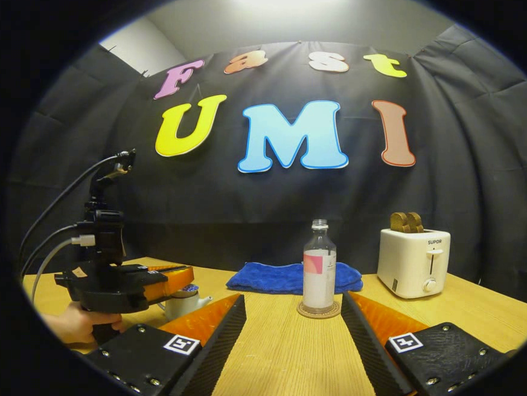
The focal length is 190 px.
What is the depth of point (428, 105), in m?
0.587
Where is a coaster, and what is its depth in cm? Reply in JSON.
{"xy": [335, 311], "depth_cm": 32.5}
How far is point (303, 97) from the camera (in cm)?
61.5
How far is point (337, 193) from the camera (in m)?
0.583
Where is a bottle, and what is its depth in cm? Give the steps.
Position in the image: (319, 262)
Opposite edges: (303, 266), (335, 266)
Size in the image = 335 - 303 = 32 px
Actual size ~ 5.6 cm
Distance = focal length * actual size / size in the image = 190 * 5.6 / 32 = 33.2 cm
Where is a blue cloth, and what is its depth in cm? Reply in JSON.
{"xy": [259, 277], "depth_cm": 47.8}
